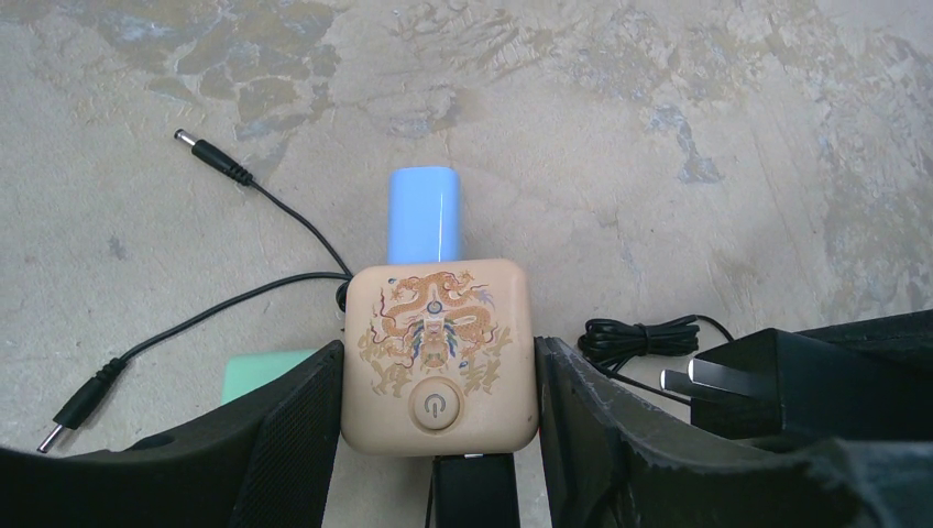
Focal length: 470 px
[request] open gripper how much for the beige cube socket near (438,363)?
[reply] That'd be about 0.054 meters.
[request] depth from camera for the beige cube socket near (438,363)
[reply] About 0.133 meters.
